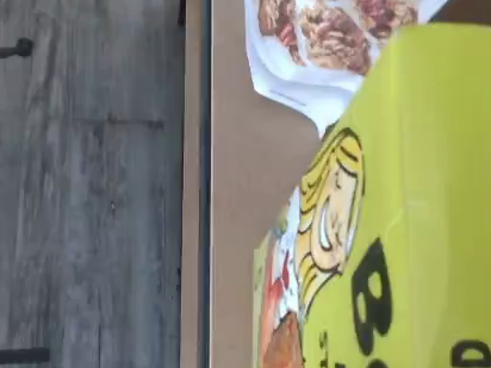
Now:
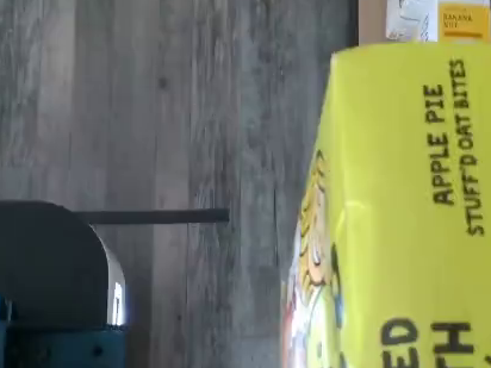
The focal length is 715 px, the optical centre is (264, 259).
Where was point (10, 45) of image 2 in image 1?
out of view
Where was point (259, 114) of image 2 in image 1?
[87, 249]
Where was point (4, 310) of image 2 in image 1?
out of view
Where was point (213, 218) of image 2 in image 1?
[33, 358]
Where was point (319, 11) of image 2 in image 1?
[153, 146]
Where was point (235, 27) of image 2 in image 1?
[66, 161]
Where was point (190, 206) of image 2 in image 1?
[9, 346]
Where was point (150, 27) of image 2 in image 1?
out of view
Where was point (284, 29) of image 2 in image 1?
[116, 163]
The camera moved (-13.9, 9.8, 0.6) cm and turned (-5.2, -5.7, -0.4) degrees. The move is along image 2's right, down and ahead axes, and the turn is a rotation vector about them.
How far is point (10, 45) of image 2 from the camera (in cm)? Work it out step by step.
Same point in image 1: out of view, so can't triangulate
Estimated depth ≈ 103.3 cm
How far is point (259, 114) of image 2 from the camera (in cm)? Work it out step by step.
Same point in image 1: (87, 249)
Lens distortion: small
Without the rotation = (87, 249) rotated by (5.2, 5.7, 0.4) degrees = (161, 184)
Shift in x = 161 - 259 = -98 px
Pixels from centre = 161 - 264 = -103 px
Depth = (focal length * move right - pixels from centre * move ahead) / shift = (715 * (-13.9) - (-103) * 0.6) / (-98) = (-9938.5 - (-61.8)) / (-98) = -9876.7 / (-98) = 100.8 cm
